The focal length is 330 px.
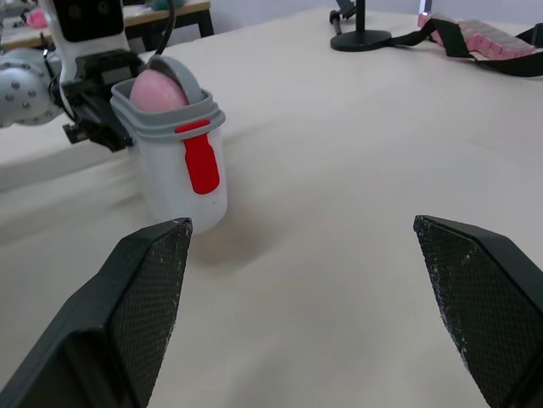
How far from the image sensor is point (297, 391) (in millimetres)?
135

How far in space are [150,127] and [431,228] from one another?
5.20 inches

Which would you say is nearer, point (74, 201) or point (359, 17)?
point (74, 201)

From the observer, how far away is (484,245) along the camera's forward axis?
7.2 cm

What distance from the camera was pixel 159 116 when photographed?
15.8cm

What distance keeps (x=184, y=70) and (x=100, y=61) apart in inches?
3.64

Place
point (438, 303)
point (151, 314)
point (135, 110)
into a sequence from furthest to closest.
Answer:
point (135, 110) > point (438, 303) > point (151, 314)

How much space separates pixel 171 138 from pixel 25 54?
0.736 ft

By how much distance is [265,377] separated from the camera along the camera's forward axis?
14.1 cm

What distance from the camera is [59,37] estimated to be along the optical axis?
0.222 meters

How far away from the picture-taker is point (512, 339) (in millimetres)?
62

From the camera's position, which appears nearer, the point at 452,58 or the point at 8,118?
the point at 8,118

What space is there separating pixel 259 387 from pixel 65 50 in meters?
0.244

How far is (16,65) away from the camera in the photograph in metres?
0.269

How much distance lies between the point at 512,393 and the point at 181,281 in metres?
0.080

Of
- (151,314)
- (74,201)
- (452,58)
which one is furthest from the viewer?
(452,58)

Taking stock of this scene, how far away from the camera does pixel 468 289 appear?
0.075m

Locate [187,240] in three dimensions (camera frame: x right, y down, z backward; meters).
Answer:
(-0.026, 0.010, -0.099)

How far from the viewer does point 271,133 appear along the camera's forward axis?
339mm

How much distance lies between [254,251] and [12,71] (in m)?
0.250

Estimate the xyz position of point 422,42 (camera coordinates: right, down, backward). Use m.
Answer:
(0.236, -0.261, -0.523)

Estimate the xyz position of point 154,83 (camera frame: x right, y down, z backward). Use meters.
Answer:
(-0.061, -0.062, -0.167)
